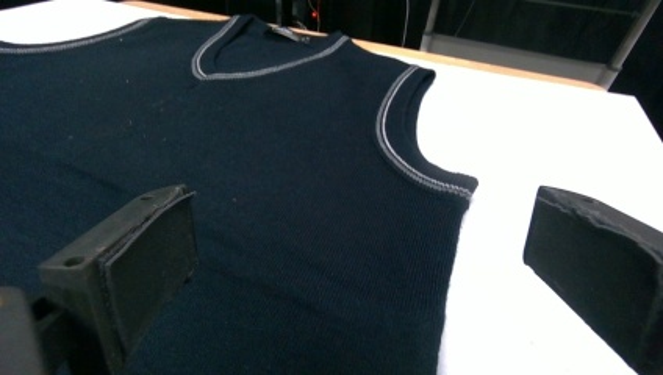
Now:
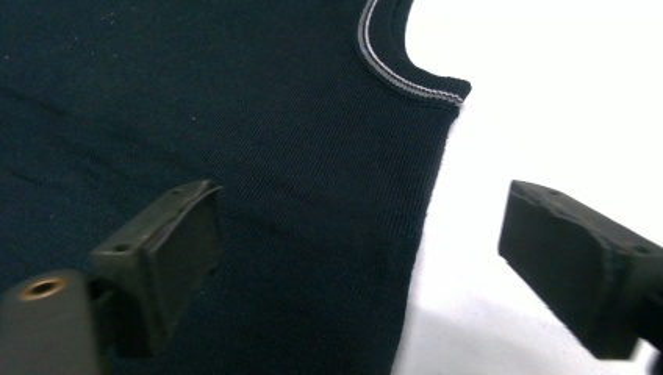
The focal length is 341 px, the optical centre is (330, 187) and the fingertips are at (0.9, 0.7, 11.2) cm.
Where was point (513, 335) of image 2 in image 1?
out of view
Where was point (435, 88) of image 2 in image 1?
[447, 182]
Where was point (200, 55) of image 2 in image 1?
[239, 142]
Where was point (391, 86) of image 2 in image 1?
[408, 179]
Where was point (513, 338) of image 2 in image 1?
out of view
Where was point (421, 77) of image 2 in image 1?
[434, 172]
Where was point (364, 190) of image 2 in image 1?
[391, 274]
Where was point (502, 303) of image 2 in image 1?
out of view
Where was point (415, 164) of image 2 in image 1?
[434, 252]
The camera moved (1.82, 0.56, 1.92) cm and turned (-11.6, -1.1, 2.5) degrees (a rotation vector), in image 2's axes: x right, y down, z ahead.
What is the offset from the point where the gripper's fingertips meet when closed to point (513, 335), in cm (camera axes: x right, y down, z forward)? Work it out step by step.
Match in image 1: out of view, so can't triangulate
Depth ≈ 11.8 cm
Right of the camera = (x - centre x) × depth / focal length = (513 - 330) × 11.8 / 341 = 6.3 cm
Down from the camera = (y - centre y) × depth / focal length = (335 - 187) × 11.8 / 341 = 5.1 cm
From the fingertips = (right, down, depth) - fingertips = (6.3, 5.1, 11.8) - (0.9, 0.7, 11.2) = (5.4, 4.4, 0.6) cm
Between the fingers? no
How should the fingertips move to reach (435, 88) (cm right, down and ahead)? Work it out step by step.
Match in image 1: (447, 182)
Lens distortion: small
Corrected for the turn = (447, 182) rotated by (11.6, 1.1, -2.5) degrees = (456, 106)
Shift in x = 456 - 435 = 21 px
Pixels from centre = 456 - 330 = 126 px
Depth = (focal length × move right - pixels from centre × move ahead) / shift = (341 × 1.82 - 126 × 1.92) / 21 = (620.62 - 241.92) / 21 = 378.7 / 21 = 18.0 cm
Right of the camera = (x - centre x) × depth / focal length = (435 - 330) × 18.0 / 341 = 5.5 cm
Down from the camera = (y - centre y) × depth / focal length = (88 - 187) × 18.0 / 341 = -5.2 cm
From the fingertips = (right, down, depth) - fingertips = (5.5, -5.2, 18.0) - (0.9, 0.7, 11.2) = (4.6, -5.9, 6.8) cm
Between the fingers? no
